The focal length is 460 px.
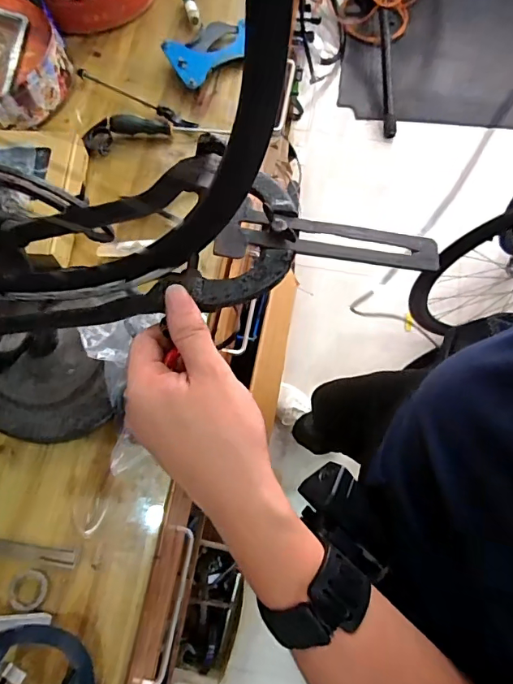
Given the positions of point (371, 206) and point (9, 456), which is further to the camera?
point (371, 206)

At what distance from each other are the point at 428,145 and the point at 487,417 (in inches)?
72.84

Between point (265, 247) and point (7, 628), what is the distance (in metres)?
0.489

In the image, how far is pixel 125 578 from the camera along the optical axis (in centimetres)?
57.6

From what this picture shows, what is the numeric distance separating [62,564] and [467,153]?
197.2 cm

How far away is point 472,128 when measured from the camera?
1.860 m

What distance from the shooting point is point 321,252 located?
1.030 ft

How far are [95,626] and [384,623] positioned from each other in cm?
43.4

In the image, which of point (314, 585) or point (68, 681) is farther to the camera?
point (68, 681)

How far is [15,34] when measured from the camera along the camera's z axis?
789 mm

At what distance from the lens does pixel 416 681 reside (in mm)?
251

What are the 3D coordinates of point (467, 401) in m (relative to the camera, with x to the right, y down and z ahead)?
(0.146, 0.041, 0.317)

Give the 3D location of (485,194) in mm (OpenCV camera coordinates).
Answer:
(1016, -653, 2031)

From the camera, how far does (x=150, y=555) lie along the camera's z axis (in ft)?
1.953

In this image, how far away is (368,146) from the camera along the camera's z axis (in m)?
1.817

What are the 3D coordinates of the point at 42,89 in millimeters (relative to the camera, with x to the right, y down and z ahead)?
(-356, -419, 763)

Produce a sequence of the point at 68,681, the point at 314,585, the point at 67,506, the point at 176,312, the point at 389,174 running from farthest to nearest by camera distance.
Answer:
1. the point at 389,174
2. the point at 67,506
3. the point at 68,681
4. the point at 176,312
5. the point at 314,585

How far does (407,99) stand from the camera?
75.24 inches

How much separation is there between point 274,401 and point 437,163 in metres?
1.197

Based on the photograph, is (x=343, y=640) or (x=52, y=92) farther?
(x=52, y=92)

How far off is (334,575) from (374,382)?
55.4 cm

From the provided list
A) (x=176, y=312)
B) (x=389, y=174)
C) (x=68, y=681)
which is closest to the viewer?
(x=176, y=312)

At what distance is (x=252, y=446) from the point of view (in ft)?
0.820
